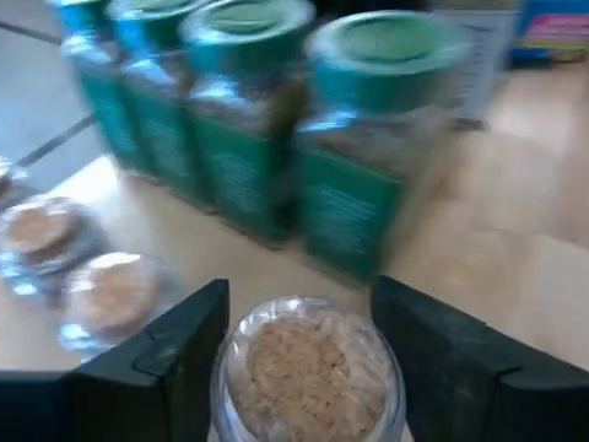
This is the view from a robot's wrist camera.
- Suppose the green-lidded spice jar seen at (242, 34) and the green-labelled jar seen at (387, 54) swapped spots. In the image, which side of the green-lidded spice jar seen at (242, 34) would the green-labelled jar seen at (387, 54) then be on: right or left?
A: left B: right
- A
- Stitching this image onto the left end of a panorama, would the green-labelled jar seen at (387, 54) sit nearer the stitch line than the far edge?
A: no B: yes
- B
